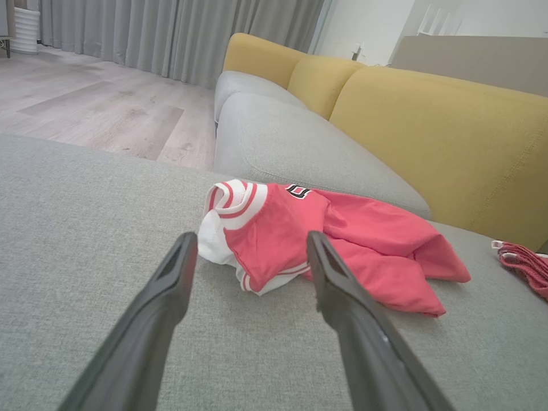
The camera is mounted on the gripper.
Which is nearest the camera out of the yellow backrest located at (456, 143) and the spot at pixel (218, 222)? the spot at pixel (218, 222)
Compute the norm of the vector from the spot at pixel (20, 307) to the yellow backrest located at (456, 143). 3.2 ft
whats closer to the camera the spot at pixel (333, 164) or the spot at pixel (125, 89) the spot at pixel (333, 164)
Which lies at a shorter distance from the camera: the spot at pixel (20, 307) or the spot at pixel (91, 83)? the spot at pixel (20, 307)
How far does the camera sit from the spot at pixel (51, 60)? 7.7 ft
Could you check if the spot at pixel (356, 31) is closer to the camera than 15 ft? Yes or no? yes
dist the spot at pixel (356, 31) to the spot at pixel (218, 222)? 8.7 ft
